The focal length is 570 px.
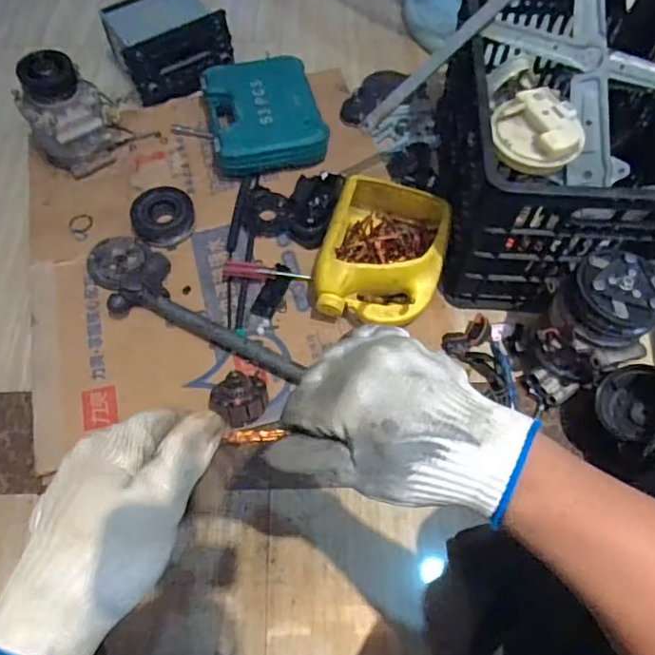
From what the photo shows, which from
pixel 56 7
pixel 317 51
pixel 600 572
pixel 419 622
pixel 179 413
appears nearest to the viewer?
pixel 600 572

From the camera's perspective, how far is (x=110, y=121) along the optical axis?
3.677 ft

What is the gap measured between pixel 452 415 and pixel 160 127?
1.018 metres

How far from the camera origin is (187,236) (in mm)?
974

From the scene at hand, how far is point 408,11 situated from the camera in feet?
4.228

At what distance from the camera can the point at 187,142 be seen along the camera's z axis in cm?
109.5

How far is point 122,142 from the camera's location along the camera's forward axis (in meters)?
1.100

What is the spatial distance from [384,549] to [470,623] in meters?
0.130

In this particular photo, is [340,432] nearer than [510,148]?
Yes

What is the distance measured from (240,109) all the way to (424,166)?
350 mm

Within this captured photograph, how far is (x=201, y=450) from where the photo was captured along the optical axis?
299mm

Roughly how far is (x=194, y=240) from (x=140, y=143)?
28.1 centimetres

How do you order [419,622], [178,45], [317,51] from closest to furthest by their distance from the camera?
[419,622] < [178,45] < [317,51]

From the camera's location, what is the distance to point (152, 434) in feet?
0.989

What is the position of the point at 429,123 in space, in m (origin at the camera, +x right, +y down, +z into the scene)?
(0.195, -0.392, 1.089)

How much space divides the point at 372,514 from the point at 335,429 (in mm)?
505

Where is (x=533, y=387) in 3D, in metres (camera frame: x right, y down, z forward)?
(0.299, 0.087, 0.824)

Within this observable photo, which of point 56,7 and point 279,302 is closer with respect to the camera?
point 279,302

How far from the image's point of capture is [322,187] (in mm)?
931

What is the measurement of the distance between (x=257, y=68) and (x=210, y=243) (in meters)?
0.377

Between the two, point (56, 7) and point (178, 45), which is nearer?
point (178, 45)

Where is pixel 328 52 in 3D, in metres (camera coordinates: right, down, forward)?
(0.002, -0.597, 1.231)

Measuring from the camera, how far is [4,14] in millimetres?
1389
